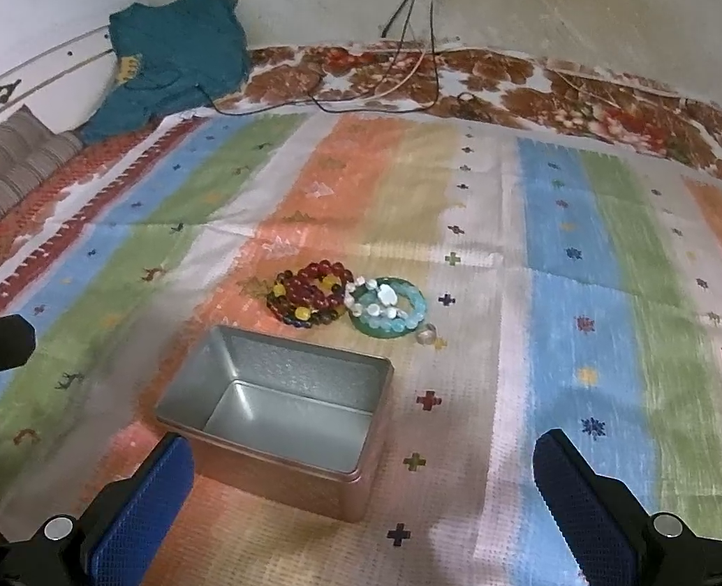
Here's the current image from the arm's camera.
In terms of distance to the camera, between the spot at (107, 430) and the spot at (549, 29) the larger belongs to the spot at (549, 29).
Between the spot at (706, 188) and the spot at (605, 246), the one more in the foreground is the spot at (605, 246).
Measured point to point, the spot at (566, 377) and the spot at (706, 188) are 61 centimeters apart.
